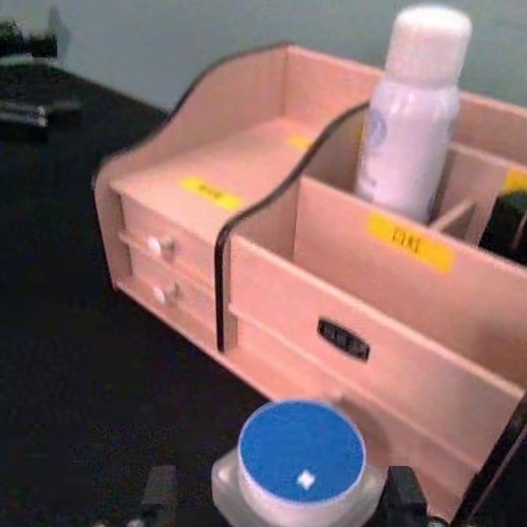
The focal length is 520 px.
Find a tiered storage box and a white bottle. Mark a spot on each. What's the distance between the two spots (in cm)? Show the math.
Tiered storage box: at (274, 331), depth ≈ 28.8 cm
White bottle: at (413, 112), depth ≈ 25.1 cm
Gap across the image ≈ 12.5 cm
Depth gap = 28.8 - 25.1 = 3.7 cm
Total distance = √(gap across the image² + depth gap²) = √(12.5² + 3.7²) = 13.0 cm
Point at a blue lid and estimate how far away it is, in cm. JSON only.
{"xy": [300, 450], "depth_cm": 21.8}
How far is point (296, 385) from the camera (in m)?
0.307
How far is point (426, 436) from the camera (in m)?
0.243
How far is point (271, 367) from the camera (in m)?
0.318
